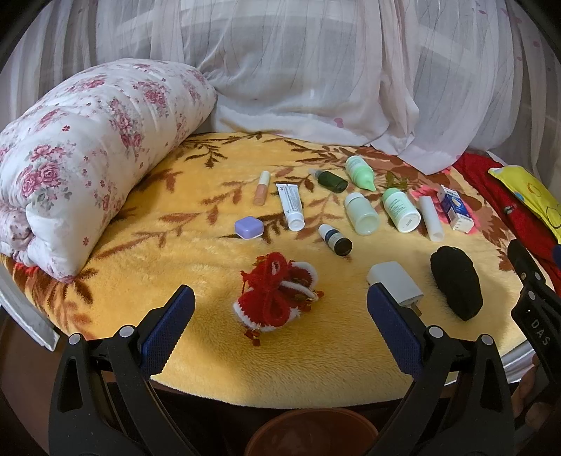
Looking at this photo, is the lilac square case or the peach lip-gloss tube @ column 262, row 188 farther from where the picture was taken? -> The peach lip-gloss tube
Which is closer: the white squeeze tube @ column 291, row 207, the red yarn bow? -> The red yarn bow
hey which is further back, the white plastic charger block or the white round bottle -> The white round bottle
